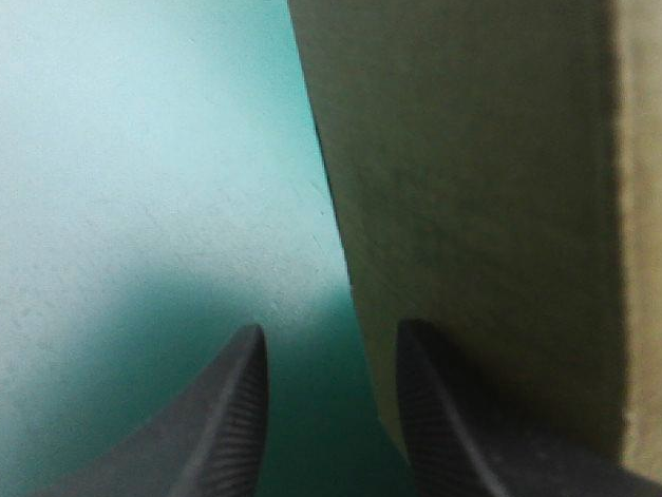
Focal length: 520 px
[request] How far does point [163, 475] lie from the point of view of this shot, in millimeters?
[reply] 65 millimeters
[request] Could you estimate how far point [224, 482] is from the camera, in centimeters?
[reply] 7.9 centimeters
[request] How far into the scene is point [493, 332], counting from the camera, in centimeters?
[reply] 9.3 centimeters
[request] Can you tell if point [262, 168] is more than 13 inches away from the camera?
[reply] yes
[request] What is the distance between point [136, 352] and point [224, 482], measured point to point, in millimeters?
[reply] 317 millimeters
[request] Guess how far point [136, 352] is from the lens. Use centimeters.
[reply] 37.0 centimeters
